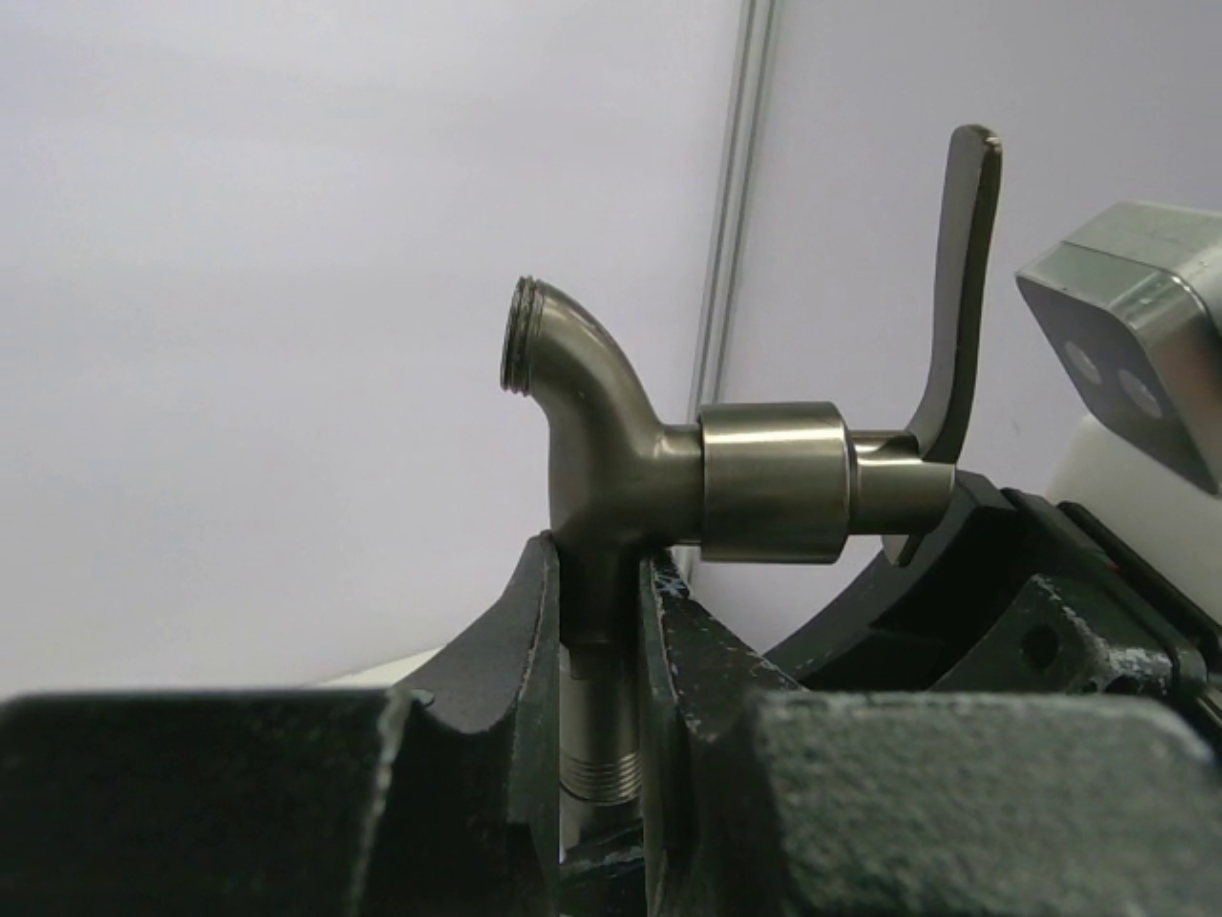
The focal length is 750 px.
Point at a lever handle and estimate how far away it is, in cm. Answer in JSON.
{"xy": [974, 157], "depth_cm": 10.8}
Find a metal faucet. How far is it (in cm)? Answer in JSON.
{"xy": [757, 482], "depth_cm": 12.4}
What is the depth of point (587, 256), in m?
0.770
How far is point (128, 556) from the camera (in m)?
0.601
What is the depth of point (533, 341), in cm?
12.1
